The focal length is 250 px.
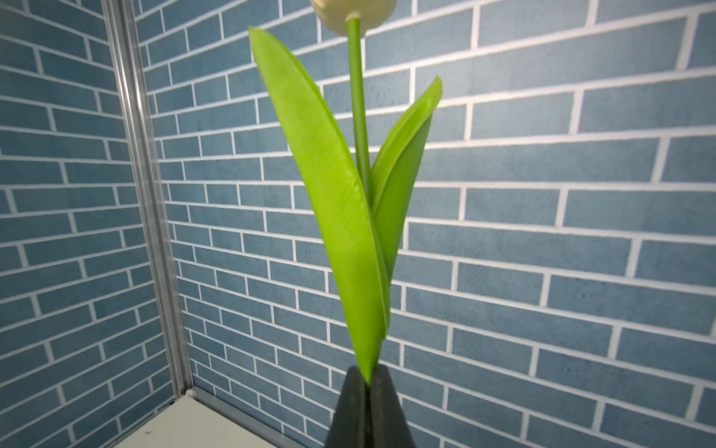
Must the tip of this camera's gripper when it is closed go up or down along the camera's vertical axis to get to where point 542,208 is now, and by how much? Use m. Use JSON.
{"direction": "up", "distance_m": 0.074}

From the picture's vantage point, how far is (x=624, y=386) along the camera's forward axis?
0.253 meters

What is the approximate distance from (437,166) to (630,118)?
0.537 ft

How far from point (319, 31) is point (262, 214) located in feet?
0.870

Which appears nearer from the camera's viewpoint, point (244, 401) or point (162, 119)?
point (162, 119)

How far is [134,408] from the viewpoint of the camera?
1.807ft

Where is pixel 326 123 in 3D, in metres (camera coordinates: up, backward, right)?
(0.030, -0.074, -0.010)

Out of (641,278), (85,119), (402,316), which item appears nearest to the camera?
(641,278)

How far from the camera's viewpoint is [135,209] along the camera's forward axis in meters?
0.527

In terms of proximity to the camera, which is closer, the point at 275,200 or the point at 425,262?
the point at 425,262

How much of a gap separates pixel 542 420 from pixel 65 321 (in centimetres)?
75.9

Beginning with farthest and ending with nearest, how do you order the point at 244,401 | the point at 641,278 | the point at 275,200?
the point at 244,401
the point at 275,200
the point at 641,278

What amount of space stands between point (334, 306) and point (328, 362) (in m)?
0.102

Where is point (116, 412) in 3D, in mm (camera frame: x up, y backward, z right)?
(-350, -524, -512)

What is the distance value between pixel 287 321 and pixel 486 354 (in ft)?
1.061

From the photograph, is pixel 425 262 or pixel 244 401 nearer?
pixel 425 262

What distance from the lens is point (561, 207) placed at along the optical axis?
249 mm

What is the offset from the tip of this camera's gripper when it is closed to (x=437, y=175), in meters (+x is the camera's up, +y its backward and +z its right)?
(0.113, -0.199, 0.089)

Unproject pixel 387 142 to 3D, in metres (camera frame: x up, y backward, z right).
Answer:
(0.029, -0.086, 0.009)

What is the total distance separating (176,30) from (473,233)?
57.7cm

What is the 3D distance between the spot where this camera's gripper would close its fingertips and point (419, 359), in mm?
289

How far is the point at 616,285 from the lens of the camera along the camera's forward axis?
0.241 meters

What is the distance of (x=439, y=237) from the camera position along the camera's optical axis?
0.307 m

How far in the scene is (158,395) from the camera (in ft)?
1.946

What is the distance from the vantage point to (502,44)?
9.65 inches

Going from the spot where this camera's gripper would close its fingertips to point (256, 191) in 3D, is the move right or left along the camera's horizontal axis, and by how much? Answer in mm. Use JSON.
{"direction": "left", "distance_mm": 179}

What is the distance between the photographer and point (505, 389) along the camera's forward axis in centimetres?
30.6
